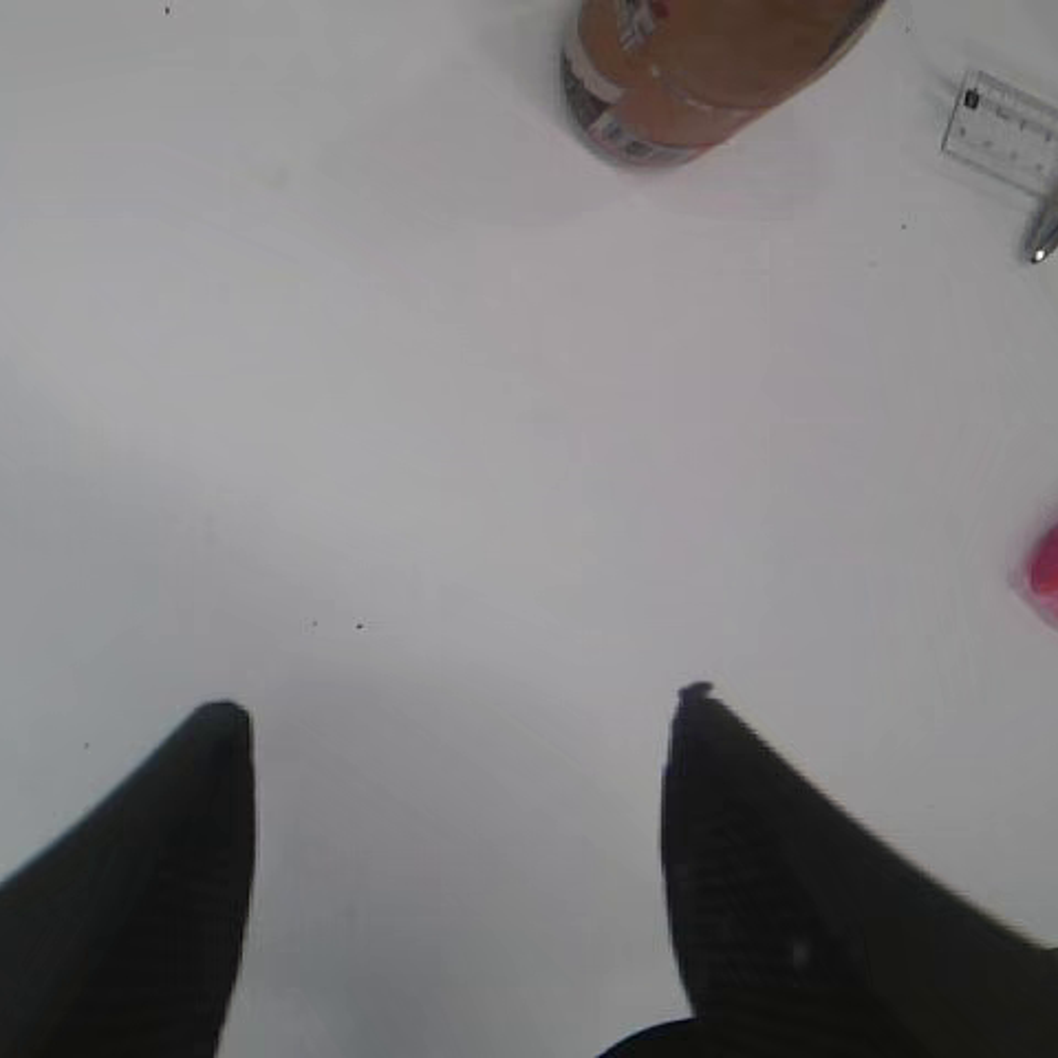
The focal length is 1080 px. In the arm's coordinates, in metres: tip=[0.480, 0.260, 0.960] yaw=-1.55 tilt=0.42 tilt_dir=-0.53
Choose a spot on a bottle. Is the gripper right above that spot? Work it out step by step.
Bottle: at (668, 78)
Spot straight below the gripper: (295, 590)
Offset right in the picture ~ 0.085 m
Offset up in the picture ~ 0.132 m
Picture right, in the arm's axes = (cos(yaw), sin(yaw)) = (cos(-1.55), sin(-1.55)) = (0.021, -1.000)
Picture up, in the arm's axes = (-sin(yaw), cos(yaw)) = (1.000, 0.021)
Move = offset right * picture right + offset up * picture up = 0.085 * (0.021, -1.000) + 0.132 * (1.000, 0.021) = (0.134, -0.082) m
Goal = tip + move = (0.480, 0.260) + (0.134, -0.082) = (0.614, 0.178) m
Distance to move = sqrt(0.134**2 + (-0.082)**2) = 0.157 m
Lined up (within 0.02 m)? 0.157 >= 0.02, so no
